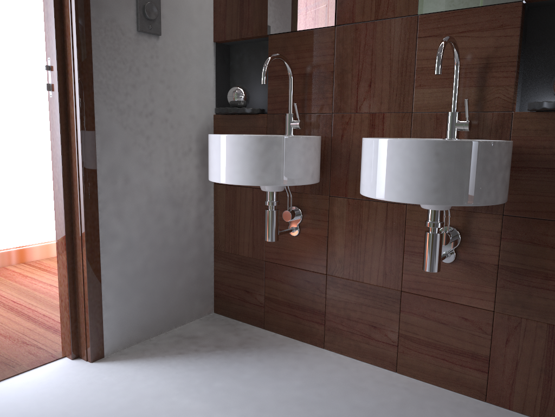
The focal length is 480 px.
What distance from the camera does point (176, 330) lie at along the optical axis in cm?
214

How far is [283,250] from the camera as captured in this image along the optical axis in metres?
2.05

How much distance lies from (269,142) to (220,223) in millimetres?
775

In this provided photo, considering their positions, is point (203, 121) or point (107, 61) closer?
point (107, 61)

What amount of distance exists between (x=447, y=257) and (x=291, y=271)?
68 centimetres

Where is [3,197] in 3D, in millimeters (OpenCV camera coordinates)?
(-1723, -70, 3022)

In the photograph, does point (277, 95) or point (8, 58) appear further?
point (8, 58)

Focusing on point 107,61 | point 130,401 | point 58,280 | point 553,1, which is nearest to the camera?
point 553,1

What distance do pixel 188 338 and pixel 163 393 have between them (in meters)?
0.44

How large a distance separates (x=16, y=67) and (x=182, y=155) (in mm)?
1655

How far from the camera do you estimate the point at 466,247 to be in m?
1.59

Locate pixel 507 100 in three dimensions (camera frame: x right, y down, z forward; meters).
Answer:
(0.70, -0.33, 1.46)

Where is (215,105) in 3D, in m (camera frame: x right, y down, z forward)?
(-0.28, -0.47, 2.21)

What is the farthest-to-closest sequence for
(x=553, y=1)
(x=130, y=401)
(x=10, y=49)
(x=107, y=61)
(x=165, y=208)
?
(x=10, y=49) → (x=165, y=208) → (x=107, y=61) → (x=130, y=401) → (x=553, y=1)

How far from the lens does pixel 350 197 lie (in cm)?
183

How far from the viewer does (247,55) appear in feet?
7.20

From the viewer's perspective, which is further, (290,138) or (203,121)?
(203,121)

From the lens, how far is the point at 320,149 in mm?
1735

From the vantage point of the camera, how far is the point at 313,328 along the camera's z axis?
2002 millimetres

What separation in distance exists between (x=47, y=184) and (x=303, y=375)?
234 centimetres

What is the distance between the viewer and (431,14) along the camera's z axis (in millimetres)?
1570

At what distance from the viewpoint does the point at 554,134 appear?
1399 millimetres

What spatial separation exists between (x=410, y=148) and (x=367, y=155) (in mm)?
151
